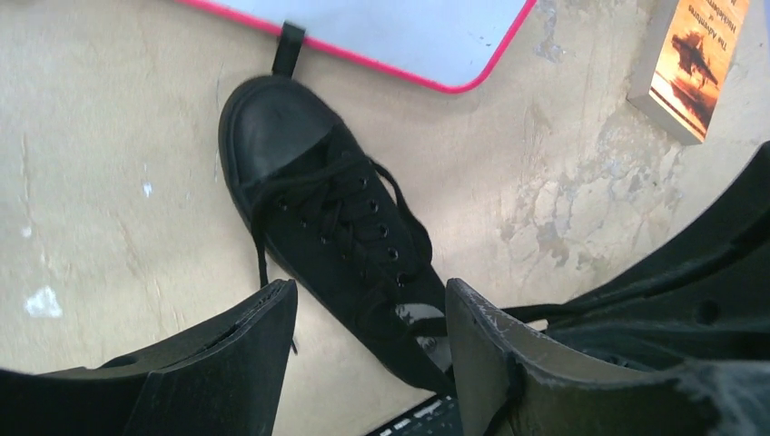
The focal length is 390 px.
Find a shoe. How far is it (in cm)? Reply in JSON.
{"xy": [340, 235], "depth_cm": 23.7}
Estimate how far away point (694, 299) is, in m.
0.132
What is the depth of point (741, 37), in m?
0.455
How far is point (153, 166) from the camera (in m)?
0.238
